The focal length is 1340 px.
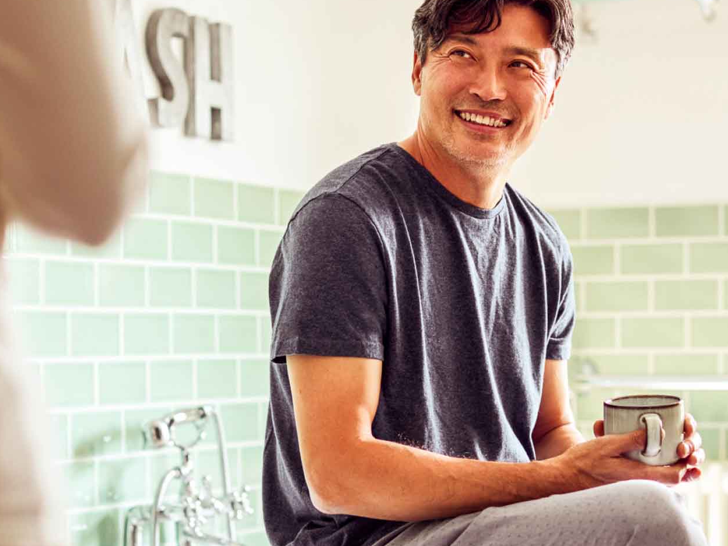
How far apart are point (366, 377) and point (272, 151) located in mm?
1532

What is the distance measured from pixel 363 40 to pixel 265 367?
2.90ft

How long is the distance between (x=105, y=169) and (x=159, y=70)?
1886 mm

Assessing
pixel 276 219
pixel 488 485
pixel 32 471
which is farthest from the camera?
pixel 276 219

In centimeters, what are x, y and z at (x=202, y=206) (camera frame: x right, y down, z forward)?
(-34, -14, 284)

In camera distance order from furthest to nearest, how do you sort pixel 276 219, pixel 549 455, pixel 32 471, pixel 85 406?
pixel 276 219 > pixel 85 406 > pixel 549 455 > pixel 32 471

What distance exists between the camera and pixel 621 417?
5.20 ft

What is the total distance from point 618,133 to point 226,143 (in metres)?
1.26

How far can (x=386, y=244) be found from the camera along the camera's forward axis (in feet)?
5.57

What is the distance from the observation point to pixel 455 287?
5.98ft

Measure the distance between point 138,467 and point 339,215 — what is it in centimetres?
113

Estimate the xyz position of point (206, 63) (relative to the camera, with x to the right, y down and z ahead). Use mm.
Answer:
(-325, -434, 2791)

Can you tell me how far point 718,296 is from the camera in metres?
3.58

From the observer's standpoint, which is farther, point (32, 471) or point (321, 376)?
point (321, 376)

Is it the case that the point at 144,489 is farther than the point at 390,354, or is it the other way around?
the point at 144,489

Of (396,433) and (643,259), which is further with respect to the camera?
(643,259)

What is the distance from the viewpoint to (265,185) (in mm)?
3057

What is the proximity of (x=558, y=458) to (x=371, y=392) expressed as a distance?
0.24 metres

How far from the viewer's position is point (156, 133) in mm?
2674

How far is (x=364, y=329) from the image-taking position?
1.63 metres

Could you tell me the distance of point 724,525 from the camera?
3.37m

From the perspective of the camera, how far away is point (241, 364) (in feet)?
9.80

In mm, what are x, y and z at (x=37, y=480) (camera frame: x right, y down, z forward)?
(-182, 116, 760)
